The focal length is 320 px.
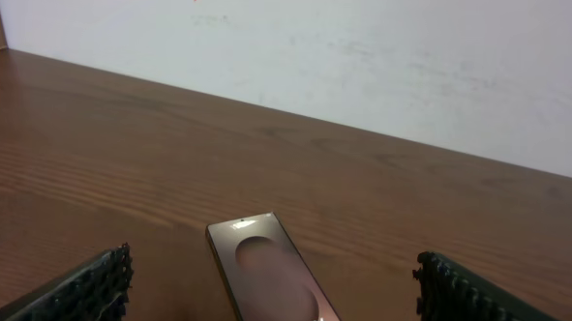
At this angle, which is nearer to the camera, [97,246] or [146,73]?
[97,246]

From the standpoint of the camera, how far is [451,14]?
0.52 metres

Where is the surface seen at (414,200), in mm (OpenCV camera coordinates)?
(185, 58, 454)

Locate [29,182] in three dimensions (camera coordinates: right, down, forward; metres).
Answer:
(-0.264, 0.022, 0.317)

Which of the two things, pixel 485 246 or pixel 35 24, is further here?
pixel 35 24

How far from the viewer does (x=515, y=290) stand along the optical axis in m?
0.34

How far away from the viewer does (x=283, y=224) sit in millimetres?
352

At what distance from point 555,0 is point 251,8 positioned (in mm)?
492

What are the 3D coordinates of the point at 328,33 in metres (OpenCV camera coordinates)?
(0.074, -0.221, 0.544)

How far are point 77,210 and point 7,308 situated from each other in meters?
0.28

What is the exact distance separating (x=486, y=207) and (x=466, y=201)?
1.23 inches

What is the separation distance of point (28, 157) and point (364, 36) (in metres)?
0.52

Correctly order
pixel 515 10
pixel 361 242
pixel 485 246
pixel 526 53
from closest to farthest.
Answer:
pixel 361 242 < pixel 485 246 < pixel 515 10 < pixel 526 53

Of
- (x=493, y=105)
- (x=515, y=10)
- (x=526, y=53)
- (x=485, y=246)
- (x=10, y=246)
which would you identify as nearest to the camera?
(x=10, y=246)

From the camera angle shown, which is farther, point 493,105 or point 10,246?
point 493,105

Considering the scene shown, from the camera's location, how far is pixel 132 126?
0.45 meters

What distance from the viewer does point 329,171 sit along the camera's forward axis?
46.8 cm

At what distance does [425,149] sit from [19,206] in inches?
24.44

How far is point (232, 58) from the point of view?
573 millimetres

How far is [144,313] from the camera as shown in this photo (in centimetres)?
23.5

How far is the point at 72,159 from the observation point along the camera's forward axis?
362 millimetres

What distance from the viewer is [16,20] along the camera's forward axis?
55.5 centimetres

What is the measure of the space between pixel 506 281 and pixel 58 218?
1.548 ft
